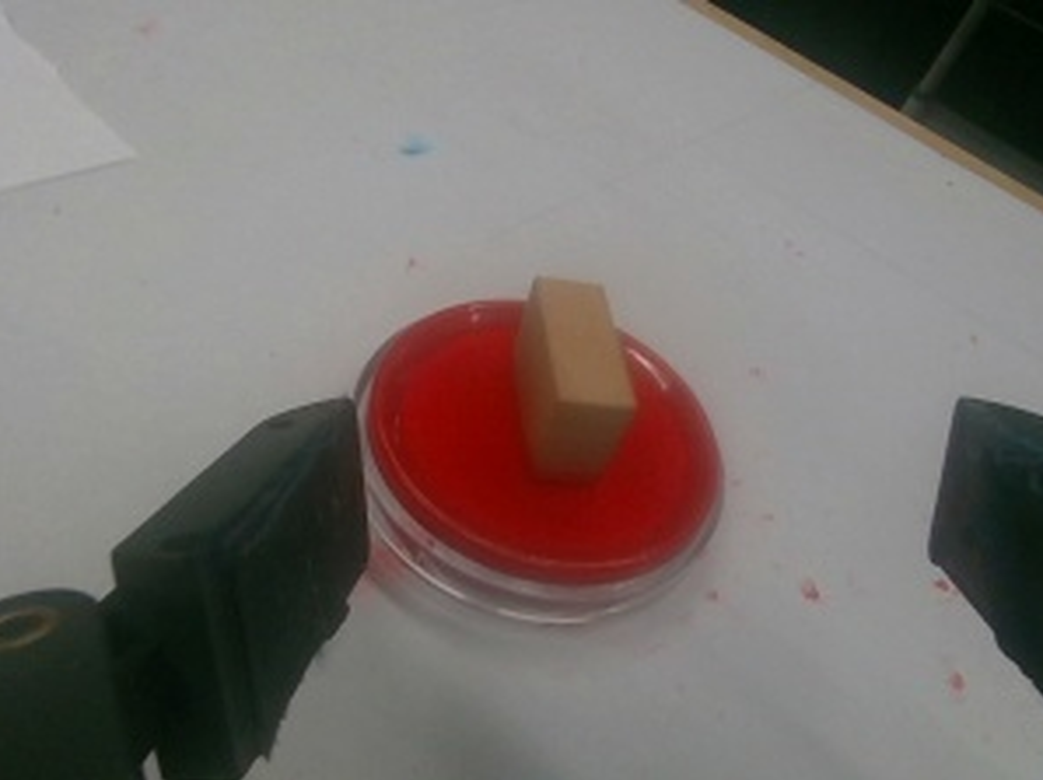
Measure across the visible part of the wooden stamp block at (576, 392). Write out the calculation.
Real span: about 4.0 cm
Endpoints: (561, 281), (589, 479)
Span in pixels = sqrt((589 - 561)^2 + (479 - 281)^2) = 200 px
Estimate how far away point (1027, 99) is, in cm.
140.9
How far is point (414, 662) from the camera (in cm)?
13.1
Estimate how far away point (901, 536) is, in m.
0.19
